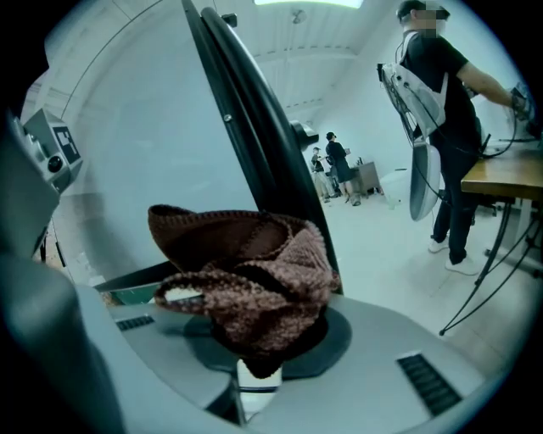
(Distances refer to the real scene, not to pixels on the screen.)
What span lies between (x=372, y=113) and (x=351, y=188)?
1.642 metres

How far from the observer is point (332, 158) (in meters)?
2.519

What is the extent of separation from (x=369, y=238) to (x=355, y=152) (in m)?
2.505

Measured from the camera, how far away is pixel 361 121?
6.551ft

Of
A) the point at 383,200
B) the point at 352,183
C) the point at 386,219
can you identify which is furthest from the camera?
the point at 352,183

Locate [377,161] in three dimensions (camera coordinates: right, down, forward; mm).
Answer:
(2270, -1154, 2134)

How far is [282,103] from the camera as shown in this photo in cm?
258.6

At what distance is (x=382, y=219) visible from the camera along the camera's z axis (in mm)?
1440

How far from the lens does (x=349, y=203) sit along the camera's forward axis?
2.580 m

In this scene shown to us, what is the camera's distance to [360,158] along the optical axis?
8.395ft

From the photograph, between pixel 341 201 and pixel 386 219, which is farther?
pixel 341 201

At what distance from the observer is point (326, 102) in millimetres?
2665

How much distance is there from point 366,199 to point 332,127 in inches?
90.76

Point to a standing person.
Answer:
(462,114)

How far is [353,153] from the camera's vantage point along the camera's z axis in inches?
108.08

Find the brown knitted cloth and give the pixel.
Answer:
(254, 280)

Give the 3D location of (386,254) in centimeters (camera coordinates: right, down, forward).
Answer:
(106.4, 35.7, 90.7)

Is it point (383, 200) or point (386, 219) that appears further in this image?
point (383, 200)

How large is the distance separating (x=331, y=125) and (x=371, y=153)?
60.28 inches
